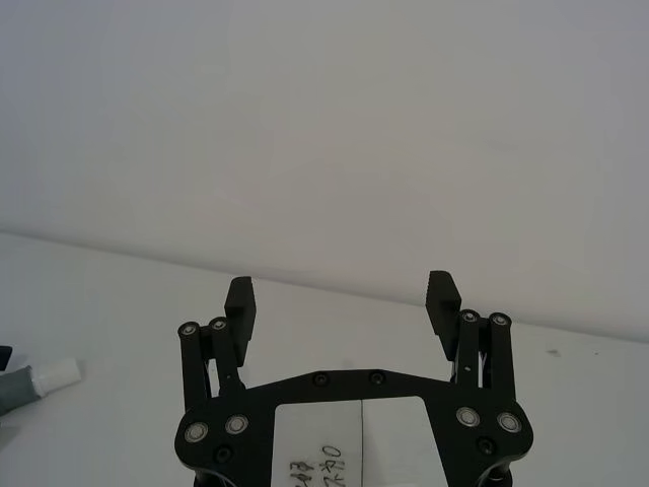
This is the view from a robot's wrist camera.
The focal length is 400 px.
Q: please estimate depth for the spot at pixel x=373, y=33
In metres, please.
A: Roughly 0.361 metres from the viewpoint.
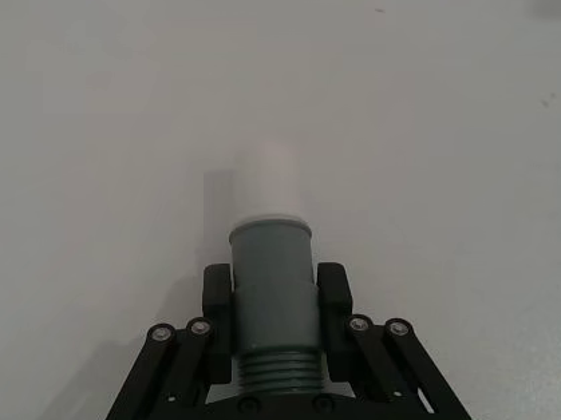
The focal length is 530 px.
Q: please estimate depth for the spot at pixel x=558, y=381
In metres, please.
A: Roughly 0.164 metres from the viewpoint.
